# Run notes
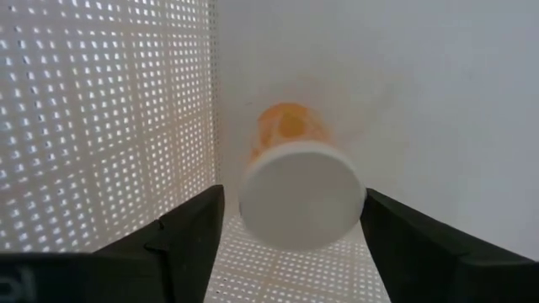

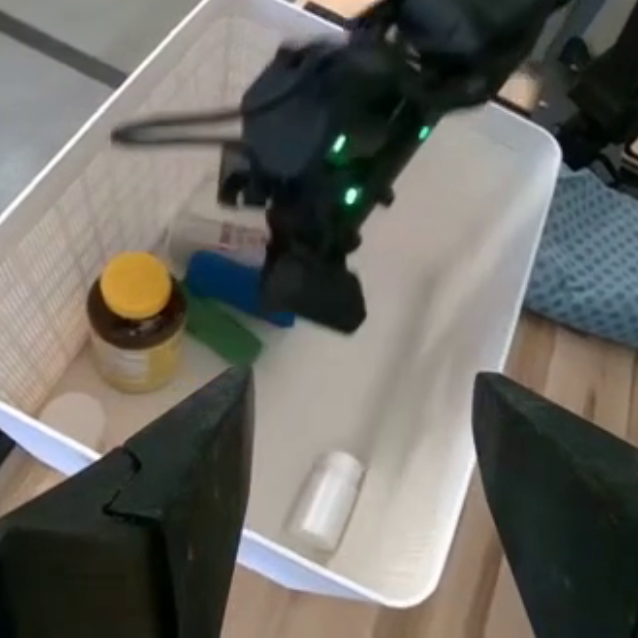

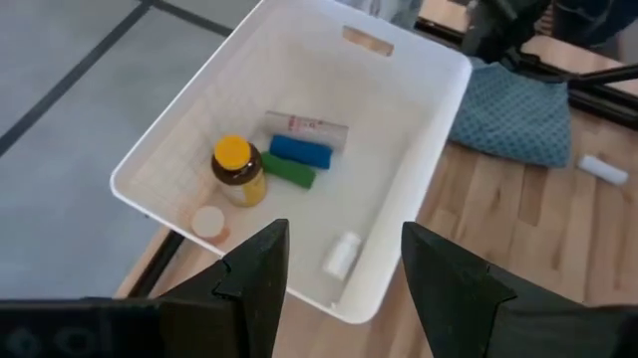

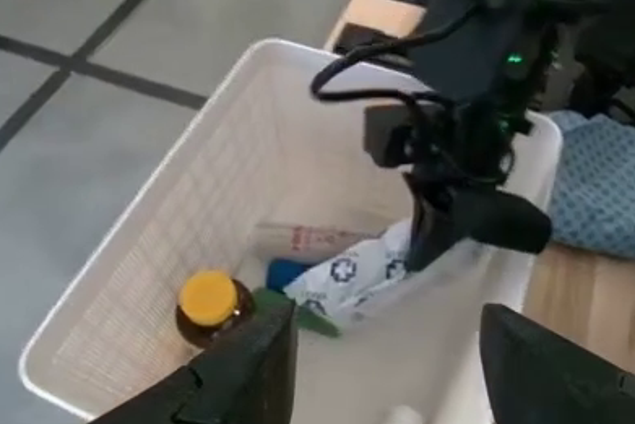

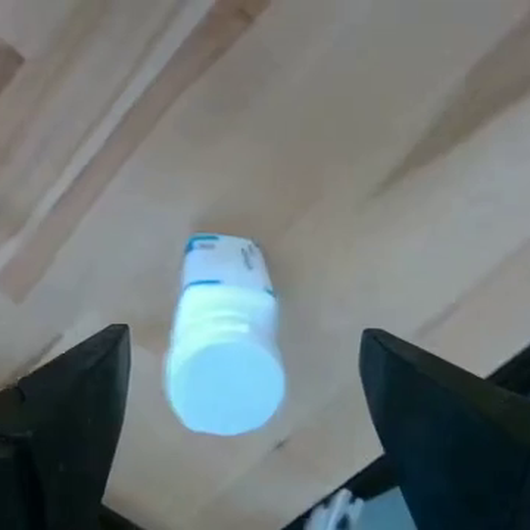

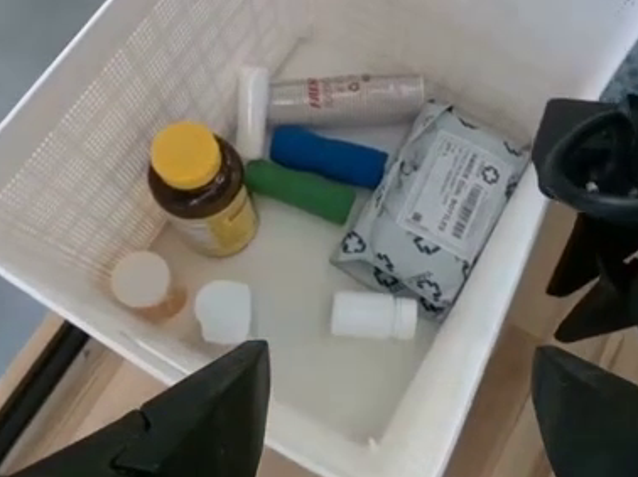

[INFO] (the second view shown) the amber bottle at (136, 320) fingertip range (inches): 14
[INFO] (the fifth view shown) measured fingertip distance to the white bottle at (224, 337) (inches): 2
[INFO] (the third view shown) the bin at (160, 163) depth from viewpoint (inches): 15
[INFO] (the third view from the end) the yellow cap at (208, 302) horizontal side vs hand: left
